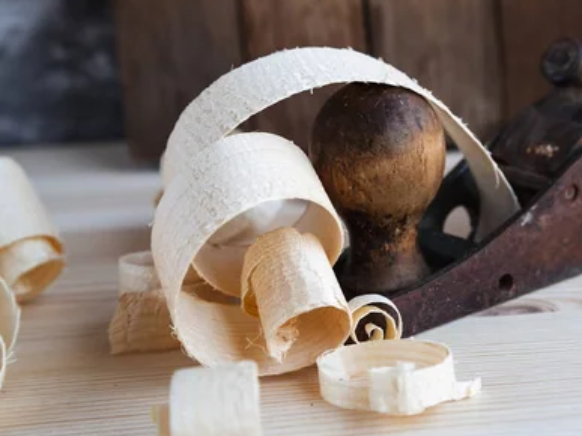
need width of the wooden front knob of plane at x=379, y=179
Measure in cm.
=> 4.1
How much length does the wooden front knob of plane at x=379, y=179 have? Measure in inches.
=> 2.9
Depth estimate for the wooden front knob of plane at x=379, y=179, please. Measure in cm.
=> 57.5
